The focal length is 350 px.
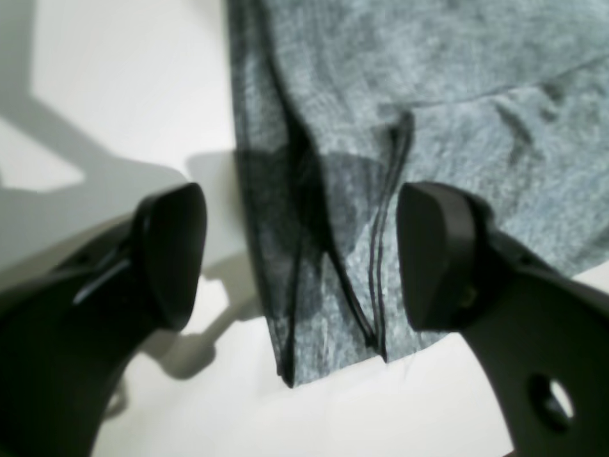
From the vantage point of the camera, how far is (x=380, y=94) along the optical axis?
0.14m

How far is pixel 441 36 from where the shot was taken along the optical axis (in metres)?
0.14

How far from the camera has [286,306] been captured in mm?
140

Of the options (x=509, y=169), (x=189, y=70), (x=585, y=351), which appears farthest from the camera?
(x=509, y=169)

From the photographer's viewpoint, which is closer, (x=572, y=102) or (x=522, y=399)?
(x=522, y=399)

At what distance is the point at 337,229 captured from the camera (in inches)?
5.21

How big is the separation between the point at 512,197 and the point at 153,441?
7.23 inches

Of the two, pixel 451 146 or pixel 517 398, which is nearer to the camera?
pixel 517 398

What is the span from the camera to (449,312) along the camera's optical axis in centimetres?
8.1

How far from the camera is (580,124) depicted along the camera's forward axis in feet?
0.56

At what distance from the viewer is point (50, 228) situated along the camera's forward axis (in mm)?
108

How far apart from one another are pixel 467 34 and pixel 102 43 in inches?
5.48

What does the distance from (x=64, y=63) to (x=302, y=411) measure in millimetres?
158

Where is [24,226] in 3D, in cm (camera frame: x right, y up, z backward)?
(-8.4, 0.0, -10.5)

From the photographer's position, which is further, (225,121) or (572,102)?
(572,102)

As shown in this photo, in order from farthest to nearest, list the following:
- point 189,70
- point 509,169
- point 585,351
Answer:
point 509,169 > point 189,70 > point 585,351

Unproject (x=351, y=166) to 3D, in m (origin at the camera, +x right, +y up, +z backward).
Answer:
(0.017, 0.023, -0.126)

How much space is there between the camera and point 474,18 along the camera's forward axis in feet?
0.48

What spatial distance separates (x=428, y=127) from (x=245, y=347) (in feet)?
0.38

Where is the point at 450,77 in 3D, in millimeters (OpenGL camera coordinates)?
(62, 64, -148)

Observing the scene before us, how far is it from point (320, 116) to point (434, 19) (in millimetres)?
67

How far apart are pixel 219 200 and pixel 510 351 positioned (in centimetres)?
9.7

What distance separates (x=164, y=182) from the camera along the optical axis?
0.384 feet
